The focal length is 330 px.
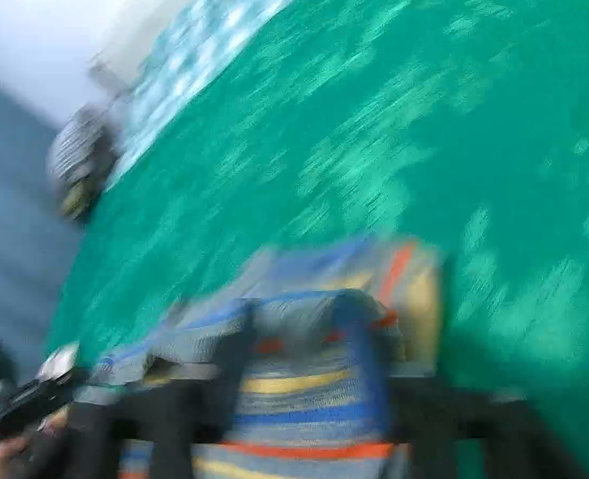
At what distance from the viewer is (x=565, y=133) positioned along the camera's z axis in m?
0.140

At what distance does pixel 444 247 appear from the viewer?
183 millimetres

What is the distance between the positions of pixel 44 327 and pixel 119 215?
1488 millimetres

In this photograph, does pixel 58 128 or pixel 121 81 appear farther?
pixel 58 128

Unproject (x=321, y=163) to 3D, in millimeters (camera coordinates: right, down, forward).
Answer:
(25, -69, 298)

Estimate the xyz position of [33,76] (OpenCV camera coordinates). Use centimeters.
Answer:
(-191.7, -114.9, 163.3)

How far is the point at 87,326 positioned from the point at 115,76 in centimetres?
148.3

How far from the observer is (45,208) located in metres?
1.744

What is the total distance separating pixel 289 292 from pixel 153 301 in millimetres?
291

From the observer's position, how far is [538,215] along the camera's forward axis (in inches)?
5.67

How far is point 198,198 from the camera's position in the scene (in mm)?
479

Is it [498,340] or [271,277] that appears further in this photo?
[271,277]

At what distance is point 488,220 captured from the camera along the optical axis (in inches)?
6.57

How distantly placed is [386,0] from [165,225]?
1.617 ft

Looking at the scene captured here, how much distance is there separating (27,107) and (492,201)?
2988 mm

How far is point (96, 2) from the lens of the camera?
123.2cm

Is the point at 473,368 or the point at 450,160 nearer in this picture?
the point at 473,368

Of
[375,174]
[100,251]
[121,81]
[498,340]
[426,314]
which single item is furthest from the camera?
[121,81]

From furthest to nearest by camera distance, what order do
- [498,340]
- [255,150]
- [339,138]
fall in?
1. [255,150]
2. [339,138]
3. [498,340]

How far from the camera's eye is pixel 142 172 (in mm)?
883

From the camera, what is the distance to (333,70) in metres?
0.361

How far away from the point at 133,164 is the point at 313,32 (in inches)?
33.80

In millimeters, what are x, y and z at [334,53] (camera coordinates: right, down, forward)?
(51, -241, 382)
